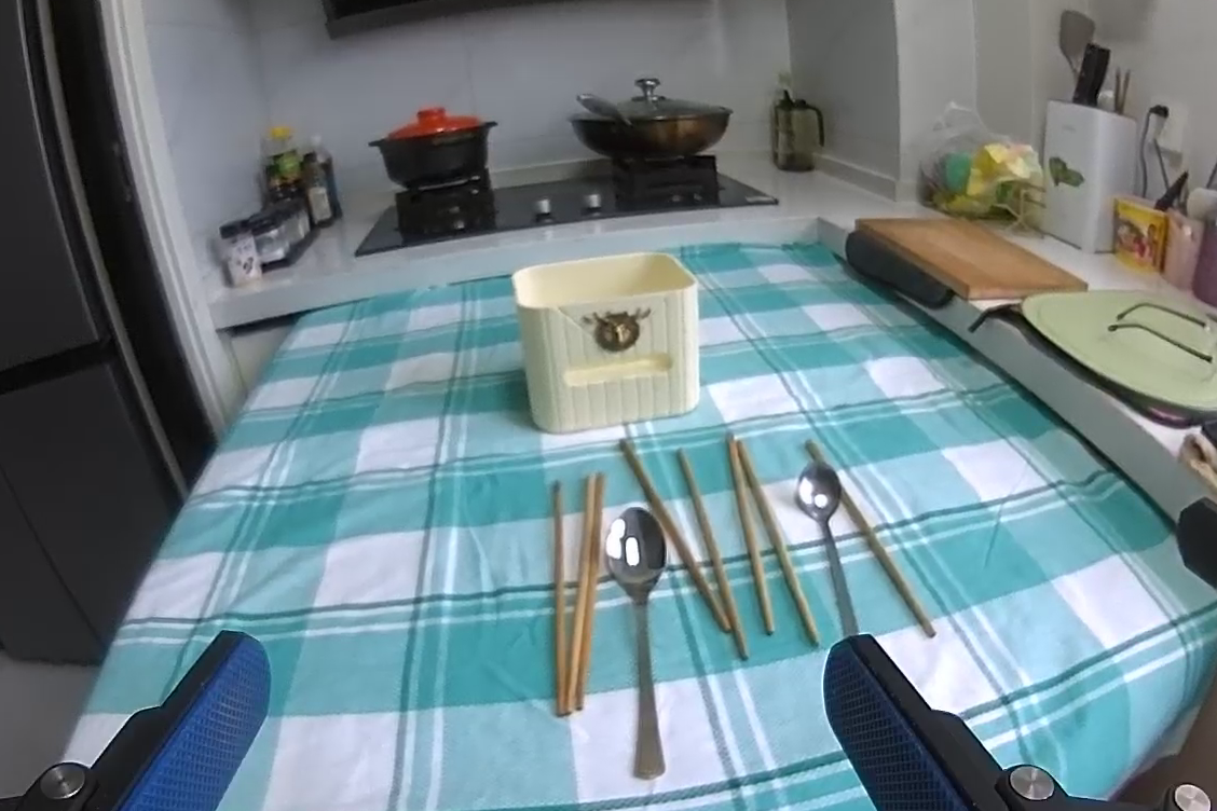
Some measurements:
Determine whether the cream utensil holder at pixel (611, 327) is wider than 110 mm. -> yes
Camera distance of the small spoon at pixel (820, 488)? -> 475 mm
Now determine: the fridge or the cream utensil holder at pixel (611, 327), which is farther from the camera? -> the fridge
